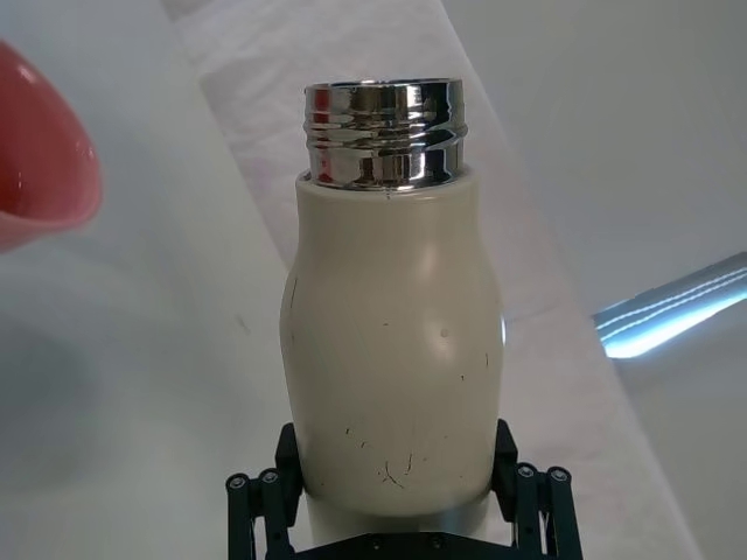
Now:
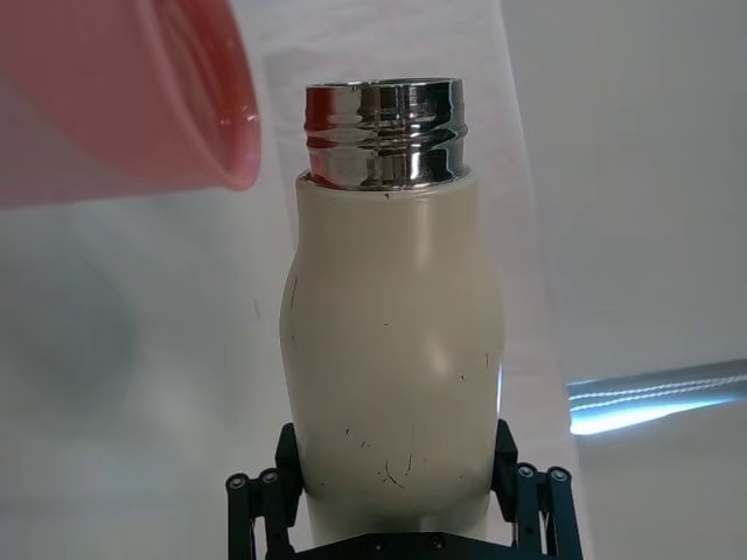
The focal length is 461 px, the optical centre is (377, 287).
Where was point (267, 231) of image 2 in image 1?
[239, 248]
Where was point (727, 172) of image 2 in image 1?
[708, 43]
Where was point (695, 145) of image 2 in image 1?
[663, 27]
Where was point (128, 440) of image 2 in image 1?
[95, 483]
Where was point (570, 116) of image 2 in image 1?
[521, 40]
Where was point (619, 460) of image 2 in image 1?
[672, 373]
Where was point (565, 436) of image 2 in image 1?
[600, 365]
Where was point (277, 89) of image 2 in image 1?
[221, 108]
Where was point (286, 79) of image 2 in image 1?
[227, 96]
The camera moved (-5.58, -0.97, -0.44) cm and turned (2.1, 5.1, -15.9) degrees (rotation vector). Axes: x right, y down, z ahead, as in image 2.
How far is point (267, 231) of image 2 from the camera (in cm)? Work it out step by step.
In image 1: (239, 248)
Lens distortion: small
With the camera's turn undone = (239, 248) rotated by (-2.1, -5.1, 15.9) degrees = (208, 221)
Parallax in x = 208 − 267 = -59 px
Pixels from centre = 208 − 377 = -169 px
Depth = (focal length × move right − pixels from centre × move ahead) ÷ parallax = (461 × (-5.58) − (-169) × (-0.44)) ÷ (-59) = (-2572.38 − 74.36) ÷ (-59) = -2646.74 ÷ (-59) = 44.9 cm
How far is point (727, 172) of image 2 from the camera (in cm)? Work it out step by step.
In image 1: (708, 43)
Lens distortion: small
With the camera's turn undone = (708, 43) rotated by (-2.1, -5.1, 15.9) degrees = (692, 164)
Parallax in x = 692 − 727 = -35 px
Pixels from centre = 692 − 377 = 315 px
Depth = (focal length × move right − pixels from centre × move ahead) ÷ parallax = (461 × (-5.58) − 315 × (-0.44)) ÷ (-35) = (-2572.38 − (-138.6)) ÷ (-35) = -2433.78 ÷ (-35) = 69.5 cm
